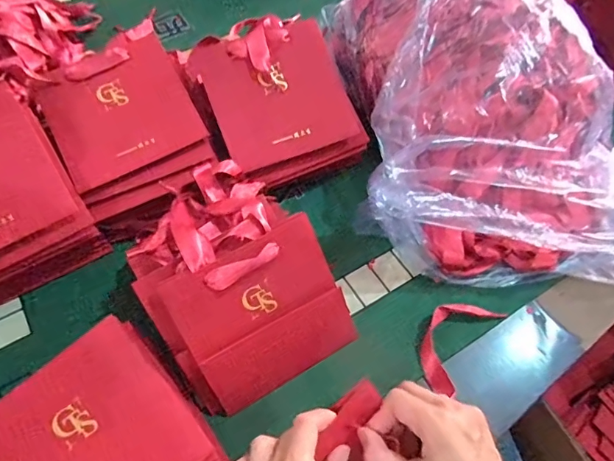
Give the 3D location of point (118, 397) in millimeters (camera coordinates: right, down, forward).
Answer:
(-152, 135, 359)

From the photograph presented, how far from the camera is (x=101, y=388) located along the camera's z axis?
35.7 centimetres

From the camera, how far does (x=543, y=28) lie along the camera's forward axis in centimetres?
44.3

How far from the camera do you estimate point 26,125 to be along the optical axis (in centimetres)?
41.9

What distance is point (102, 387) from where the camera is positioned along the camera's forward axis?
35.7 centimetres

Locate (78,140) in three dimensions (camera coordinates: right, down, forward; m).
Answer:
(-0.229, -0.090, 0.447)

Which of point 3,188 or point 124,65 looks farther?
point 124,65

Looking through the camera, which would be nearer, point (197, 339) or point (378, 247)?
point (197, 339)

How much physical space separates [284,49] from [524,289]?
1.168 ft

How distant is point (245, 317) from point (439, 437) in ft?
0.585

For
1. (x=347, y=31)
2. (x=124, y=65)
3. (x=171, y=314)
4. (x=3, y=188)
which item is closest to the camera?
(x=171, y=314)

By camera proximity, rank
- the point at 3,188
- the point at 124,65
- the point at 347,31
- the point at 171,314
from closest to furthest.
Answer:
the point at 171,314, the point at 3,188, the point at 124,65, the point at 347,31

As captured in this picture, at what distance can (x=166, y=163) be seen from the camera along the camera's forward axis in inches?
18.24

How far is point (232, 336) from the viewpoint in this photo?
386mm

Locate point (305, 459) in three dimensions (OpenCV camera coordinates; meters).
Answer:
(-0.001, 0.157, 0.305)

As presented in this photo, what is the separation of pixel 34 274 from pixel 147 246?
0.473 feet

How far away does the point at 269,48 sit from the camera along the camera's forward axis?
477 millimetres

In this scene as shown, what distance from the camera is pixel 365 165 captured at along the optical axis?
537 millimetres

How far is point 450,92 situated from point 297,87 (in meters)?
0.159

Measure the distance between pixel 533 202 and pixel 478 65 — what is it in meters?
0.147

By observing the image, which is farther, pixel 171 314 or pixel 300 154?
pixel 300 154

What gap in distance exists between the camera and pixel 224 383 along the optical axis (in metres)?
0.389

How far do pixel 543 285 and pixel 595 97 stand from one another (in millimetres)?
190
